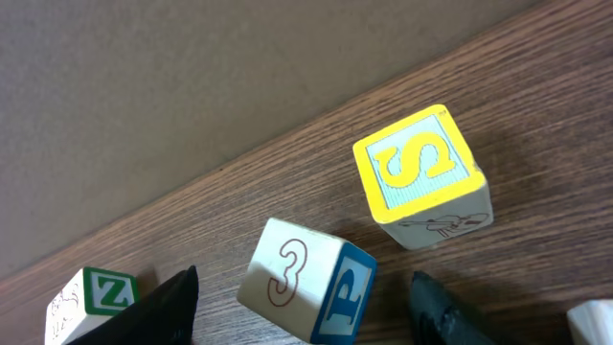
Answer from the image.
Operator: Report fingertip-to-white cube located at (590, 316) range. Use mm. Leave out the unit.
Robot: 67
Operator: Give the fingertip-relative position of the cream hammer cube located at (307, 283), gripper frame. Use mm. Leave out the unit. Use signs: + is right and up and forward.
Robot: [1, 7, -6]
